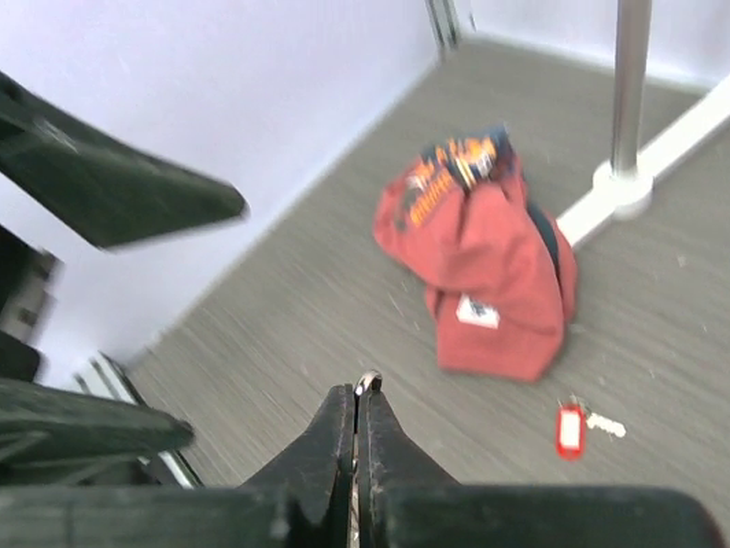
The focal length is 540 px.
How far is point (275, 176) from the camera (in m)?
0.795
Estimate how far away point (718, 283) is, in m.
0.491
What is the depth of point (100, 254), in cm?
68.9
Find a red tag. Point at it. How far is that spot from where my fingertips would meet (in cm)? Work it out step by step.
Where the fingertips would meet: pixel (356, 400), depth ~ 14.9 cm
Red tag: pixel (571, 418), depth ~ 47.7 cm
Ahead = object depth - fingertip depth = 47.7 - 14.9 = 32.8 cm
Right of the fingertips ~ 18.6 cm
Down from the fingertips ~ 5.5 cm
Distance = sqrt(ahead**2 + right**2 + down**2) = sqrt(32.8**2 + 18.6**2 + 5.5**2) = 38.1 cm
